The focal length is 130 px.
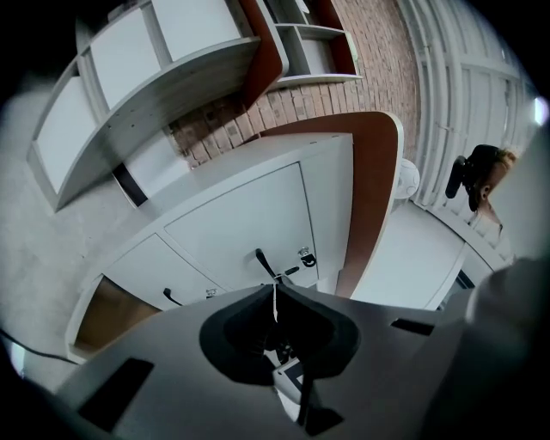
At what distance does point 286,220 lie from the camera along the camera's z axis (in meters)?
0.172

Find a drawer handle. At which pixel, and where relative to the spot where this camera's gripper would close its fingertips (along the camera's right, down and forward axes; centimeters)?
(266, 263), offset (-1.7, 0.9, 7.8)

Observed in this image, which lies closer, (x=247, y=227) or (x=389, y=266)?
(x=247, y=227)

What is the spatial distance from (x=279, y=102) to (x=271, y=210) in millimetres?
647

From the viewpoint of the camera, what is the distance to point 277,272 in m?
0.236

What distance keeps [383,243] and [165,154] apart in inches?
76.50

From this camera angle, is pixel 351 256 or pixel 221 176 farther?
pixel 351 256

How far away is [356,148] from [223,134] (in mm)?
597

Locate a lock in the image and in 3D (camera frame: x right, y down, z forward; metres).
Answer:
(307, 255), at (0.058, 0.058, 0.212)

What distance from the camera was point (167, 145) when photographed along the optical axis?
429mm

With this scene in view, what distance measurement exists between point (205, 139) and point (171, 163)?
0.632ft

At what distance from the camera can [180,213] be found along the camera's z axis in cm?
12.5

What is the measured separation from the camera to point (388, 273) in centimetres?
95.1

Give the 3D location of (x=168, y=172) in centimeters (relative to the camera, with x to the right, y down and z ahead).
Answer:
(-47.7, -22.5, 48.4)

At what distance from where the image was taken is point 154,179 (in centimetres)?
47.1

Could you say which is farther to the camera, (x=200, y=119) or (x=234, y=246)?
(x=200, y=119)

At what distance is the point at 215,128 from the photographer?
492 mm

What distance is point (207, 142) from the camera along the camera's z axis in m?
0.514

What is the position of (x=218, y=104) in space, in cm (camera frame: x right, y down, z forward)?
(-23.8, -51.7, 43.4)
